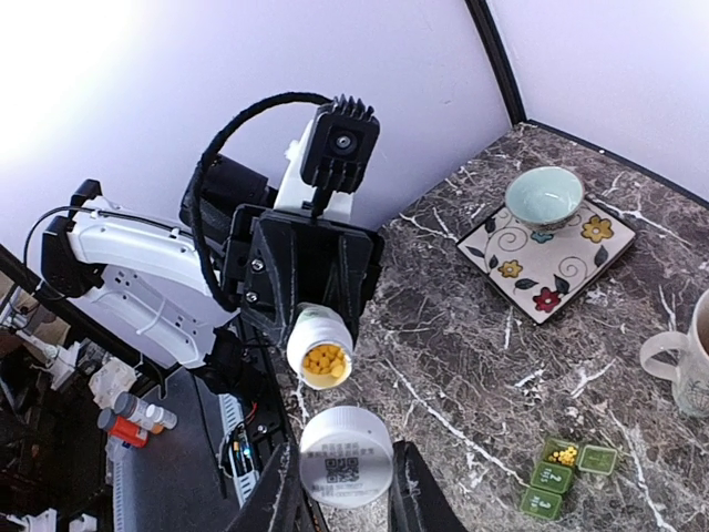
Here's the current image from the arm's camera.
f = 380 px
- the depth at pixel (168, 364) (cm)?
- 79.4 centimetres.
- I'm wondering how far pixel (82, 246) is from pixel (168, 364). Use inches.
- 21.3 inches.
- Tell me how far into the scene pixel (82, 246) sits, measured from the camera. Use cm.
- 33.0 centimetres.
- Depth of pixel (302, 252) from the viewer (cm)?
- 23.1 centimetres.
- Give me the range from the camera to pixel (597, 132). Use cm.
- 56.9 centimetres.
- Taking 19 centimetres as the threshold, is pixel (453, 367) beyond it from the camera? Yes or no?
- Yes.
